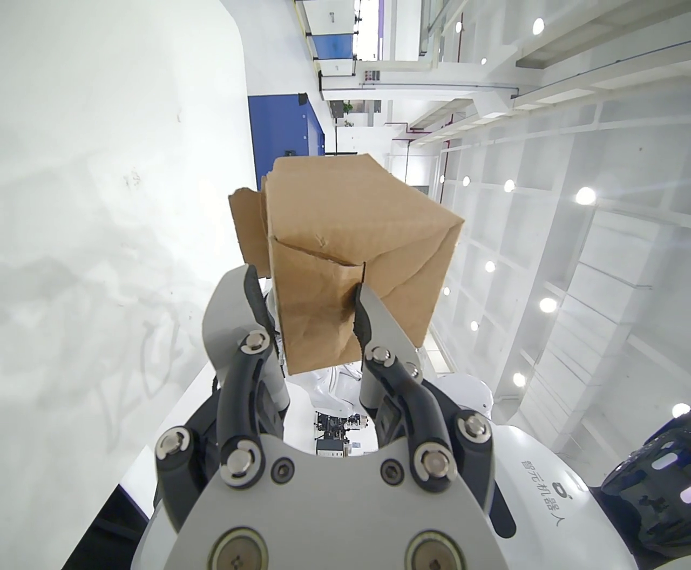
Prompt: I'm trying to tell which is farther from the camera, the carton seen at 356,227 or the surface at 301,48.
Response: the surface at 301,48

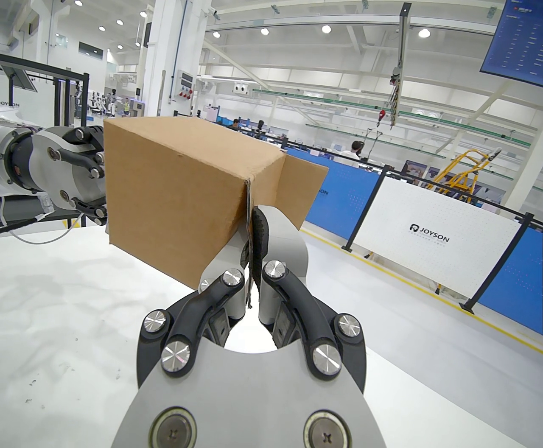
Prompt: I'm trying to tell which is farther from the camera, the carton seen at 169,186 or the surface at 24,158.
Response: the surface at 24,158

